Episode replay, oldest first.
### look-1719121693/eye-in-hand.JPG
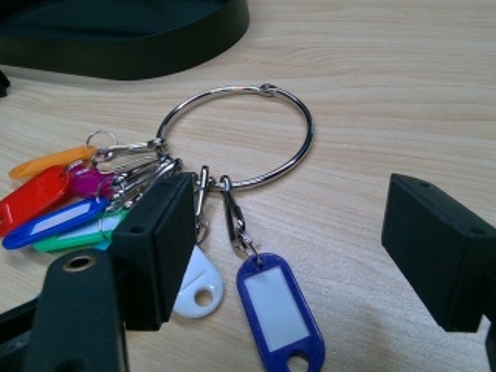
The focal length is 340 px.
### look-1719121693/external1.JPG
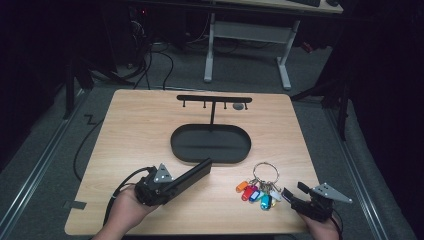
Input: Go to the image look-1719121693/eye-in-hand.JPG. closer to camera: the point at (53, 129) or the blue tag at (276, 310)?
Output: blue tag at (276, 310)
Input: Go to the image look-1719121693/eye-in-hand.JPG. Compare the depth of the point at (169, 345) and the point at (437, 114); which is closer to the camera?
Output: point at (169, 345)
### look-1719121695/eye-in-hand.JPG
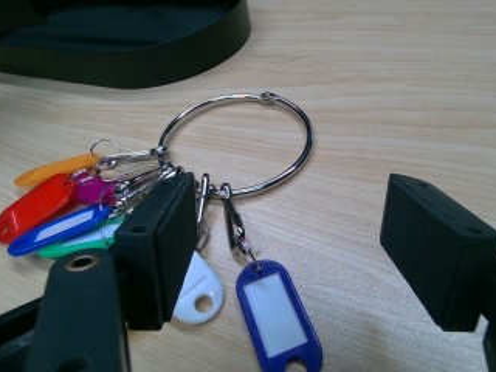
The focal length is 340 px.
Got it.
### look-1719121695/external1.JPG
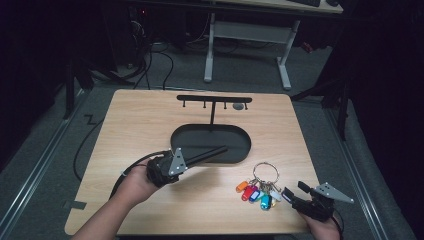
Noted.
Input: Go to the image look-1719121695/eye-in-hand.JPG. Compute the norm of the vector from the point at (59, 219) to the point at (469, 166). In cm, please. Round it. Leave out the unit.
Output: 20
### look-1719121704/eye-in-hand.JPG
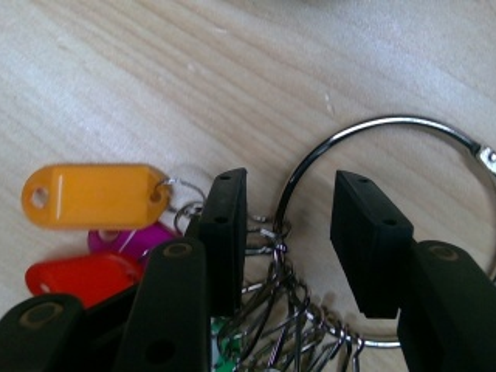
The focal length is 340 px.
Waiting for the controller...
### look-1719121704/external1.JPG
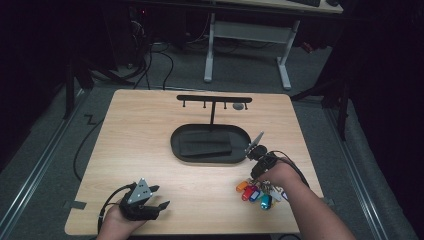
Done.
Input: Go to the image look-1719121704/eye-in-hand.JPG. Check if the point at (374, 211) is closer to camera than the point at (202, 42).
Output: Yep.
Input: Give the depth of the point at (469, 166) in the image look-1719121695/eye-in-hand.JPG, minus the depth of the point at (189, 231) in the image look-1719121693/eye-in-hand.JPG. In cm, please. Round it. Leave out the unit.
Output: 6
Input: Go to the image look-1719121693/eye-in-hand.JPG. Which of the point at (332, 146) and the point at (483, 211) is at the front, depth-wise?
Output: point at (483, 211)
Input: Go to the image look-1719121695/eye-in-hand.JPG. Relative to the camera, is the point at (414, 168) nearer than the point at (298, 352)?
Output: Nope.
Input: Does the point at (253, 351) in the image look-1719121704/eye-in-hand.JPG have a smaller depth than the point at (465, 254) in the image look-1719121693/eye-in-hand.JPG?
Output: Nope.
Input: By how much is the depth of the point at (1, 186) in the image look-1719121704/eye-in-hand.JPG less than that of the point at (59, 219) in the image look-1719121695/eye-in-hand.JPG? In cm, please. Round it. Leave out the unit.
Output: 5
